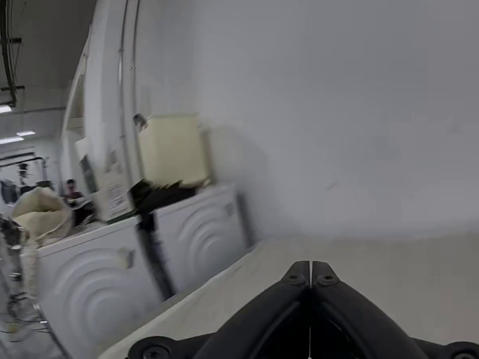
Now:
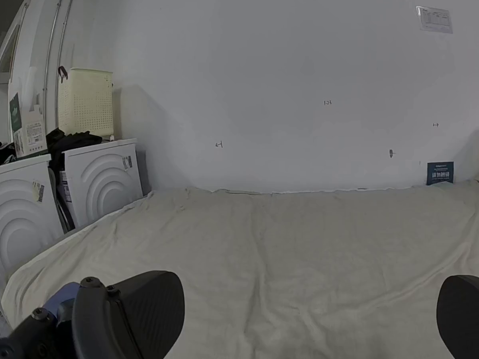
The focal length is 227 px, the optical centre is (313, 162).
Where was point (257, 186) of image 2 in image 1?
[378, 229]
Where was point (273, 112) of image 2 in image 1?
[392, 146]
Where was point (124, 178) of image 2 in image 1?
[225, 229]
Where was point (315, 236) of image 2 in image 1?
[473, 306]
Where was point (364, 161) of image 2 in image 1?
out of view
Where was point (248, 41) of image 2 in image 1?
[350, 67]
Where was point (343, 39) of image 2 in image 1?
[457, 53]
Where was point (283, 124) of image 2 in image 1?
[406, 159]
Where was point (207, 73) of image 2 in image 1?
[307, 107]
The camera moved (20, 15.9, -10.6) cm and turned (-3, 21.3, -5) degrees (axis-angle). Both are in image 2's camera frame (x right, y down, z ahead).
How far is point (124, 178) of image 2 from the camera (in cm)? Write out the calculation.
In image 1: (225, 229)
Lens distortion: too large to triangulate
Depth by eye ≈ 105.7 cm
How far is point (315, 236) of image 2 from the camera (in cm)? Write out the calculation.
In image 1: (473, 306)
Lens distortion: too large to triangulate
Depth by eye ≈ 66.7 cm
